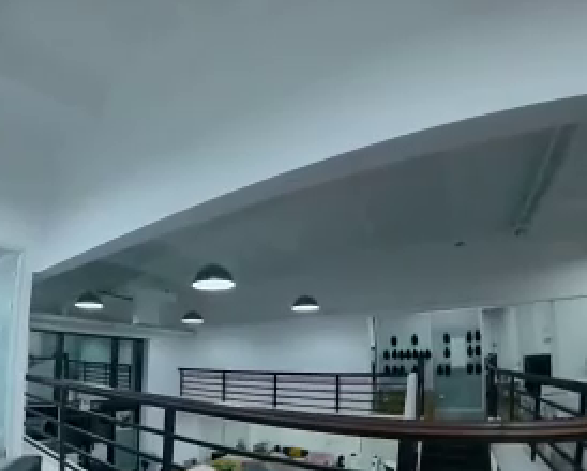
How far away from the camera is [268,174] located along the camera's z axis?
68.14 inches

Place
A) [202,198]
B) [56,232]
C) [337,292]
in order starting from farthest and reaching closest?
[337,292] → [56,232] → [202,198]

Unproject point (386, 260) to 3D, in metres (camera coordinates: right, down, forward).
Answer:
(1.735, 0.423, 6.484)

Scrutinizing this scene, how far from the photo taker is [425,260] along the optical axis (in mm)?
6279

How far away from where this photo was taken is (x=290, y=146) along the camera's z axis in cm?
172.5

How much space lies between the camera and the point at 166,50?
98.38 inches

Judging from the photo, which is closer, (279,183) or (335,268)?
(279,183)

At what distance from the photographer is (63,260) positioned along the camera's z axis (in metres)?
2.42

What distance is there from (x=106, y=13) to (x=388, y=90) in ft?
6.68

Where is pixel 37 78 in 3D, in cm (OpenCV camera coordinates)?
(-204.1, -154.2, 218.9)

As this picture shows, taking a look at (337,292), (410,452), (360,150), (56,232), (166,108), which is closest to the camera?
(410,452)

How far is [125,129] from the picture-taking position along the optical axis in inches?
97.80

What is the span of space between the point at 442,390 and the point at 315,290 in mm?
3414

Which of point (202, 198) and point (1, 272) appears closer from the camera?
point (202, 198)

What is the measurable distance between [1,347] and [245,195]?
295.5cm

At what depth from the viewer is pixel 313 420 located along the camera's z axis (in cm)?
132.8

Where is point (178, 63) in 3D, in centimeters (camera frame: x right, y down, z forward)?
(-77.4, -137.8, 237.5)

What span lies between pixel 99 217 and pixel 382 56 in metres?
2.20

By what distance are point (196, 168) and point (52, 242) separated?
6.161 feet

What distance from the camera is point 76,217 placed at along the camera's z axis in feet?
8.21

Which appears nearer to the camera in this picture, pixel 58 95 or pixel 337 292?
pixel 58 95

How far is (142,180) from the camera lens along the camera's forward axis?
218.0cm

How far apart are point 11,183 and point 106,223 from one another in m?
1.52
